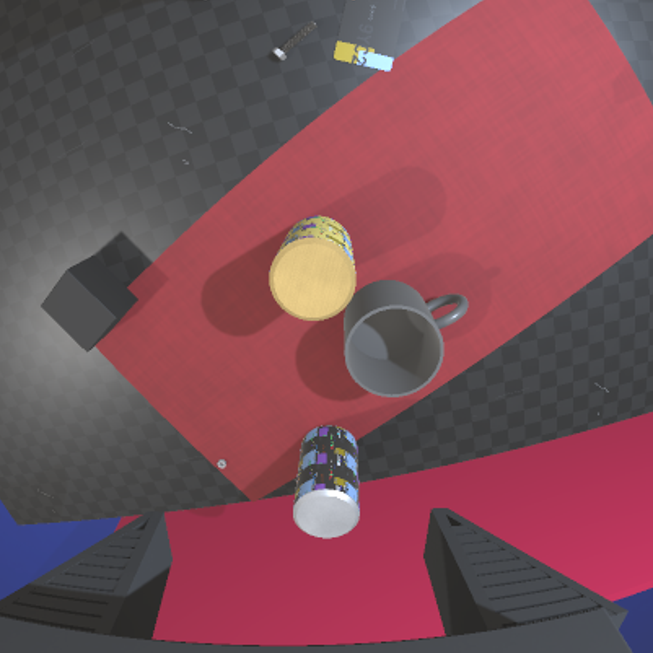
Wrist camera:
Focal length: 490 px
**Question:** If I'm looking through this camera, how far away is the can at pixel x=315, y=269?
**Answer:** I'd say 14.1 inches.

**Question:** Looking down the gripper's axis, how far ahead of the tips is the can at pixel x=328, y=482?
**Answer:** 11.5 inches or so.

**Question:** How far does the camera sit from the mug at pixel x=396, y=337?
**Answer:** Roughly 19.7 inches from the viewpoint.

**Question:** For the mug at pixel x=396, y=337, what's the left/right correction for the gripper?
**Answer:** Roughly 4.2 inches to the right for the mug at pixel x=396, y=337.

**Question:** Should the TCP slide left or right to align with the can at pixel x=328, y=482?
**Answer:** Going by the photo, right.

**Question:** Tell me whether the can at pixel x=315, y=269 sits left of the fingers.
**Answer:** No.

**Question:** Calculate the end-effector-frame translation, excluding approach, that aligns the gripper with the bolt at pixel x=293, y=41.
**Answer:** 0.0 inches to the left and 9.7 inches up, then it's aligned.

